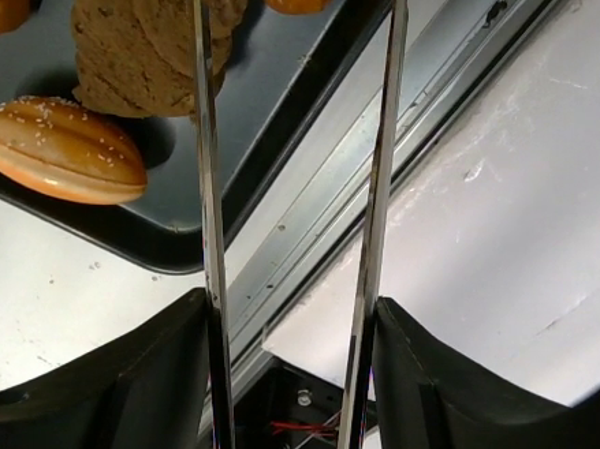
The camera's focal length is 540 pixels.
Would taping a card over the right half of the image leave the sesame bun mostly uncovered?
yes
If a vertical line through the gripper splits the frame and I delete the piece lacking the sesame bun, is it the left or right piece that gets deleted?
right
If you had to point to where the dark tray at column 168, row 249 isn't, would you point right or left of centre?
right
